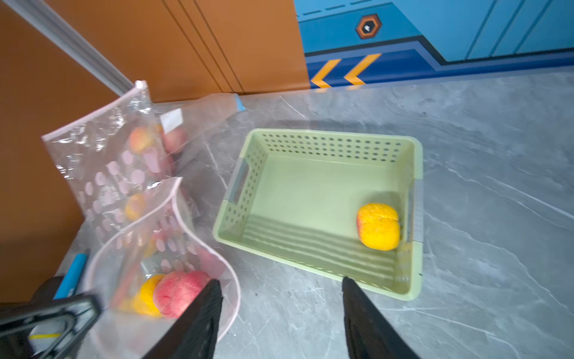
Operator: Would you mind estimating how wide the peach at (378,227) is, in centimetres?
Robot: ~5.9 centimetres
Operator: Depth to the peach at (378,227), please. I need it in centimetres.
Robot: ~29.4 centimetres
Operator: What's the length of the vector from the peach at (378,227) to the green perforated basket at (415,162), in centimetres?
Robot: ~10.1 centimetres
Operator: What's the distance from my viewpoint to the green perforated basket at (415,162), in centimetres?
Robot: ~28.6 centimetres
